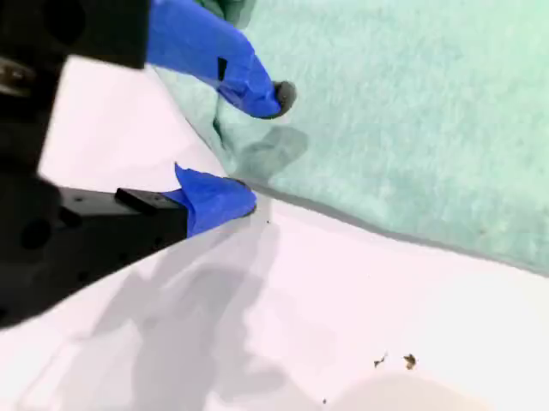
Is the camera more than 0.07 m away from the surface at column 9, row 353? yes
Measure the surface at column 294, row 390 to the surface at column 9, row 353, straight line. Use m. approx 0.120 m
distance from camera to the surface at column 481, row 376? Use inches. That's 3.9 in.
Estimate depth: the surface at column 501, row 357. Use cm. It's 10.0 cm away.
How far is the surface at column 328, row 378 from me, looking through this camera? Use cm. Depth: 11.0 cm.
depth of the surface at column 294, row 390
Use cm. The camera is 11.2 cm from the surface at column 294, row 390.
